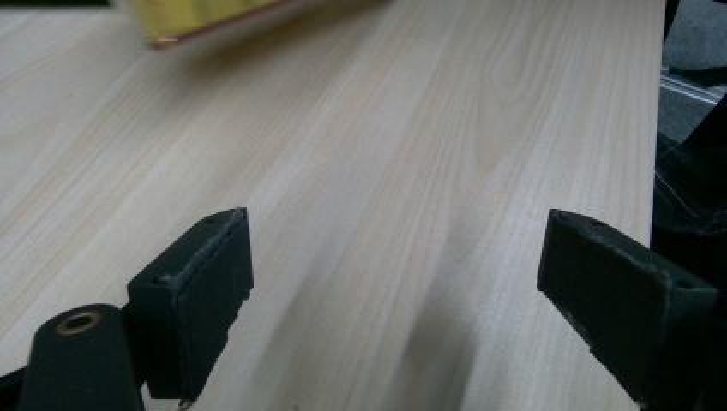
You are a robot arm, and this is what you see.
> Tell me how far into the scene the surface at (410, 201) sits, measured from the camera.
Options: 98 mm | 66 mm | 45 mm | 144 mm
144 mm
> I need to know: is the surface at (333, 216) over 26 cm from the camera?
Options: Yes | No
No
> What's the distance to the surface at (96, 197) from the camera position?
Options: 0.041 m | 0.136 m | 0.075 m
0.136 m
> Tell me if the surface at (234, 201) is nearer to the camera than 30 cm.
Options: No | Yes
Yes
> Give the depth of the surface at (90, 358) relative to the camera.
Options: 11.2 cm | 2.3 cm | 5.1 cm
5.1 cm
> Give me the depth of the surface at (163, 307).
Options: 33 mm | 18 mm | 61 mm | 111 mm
61 mm
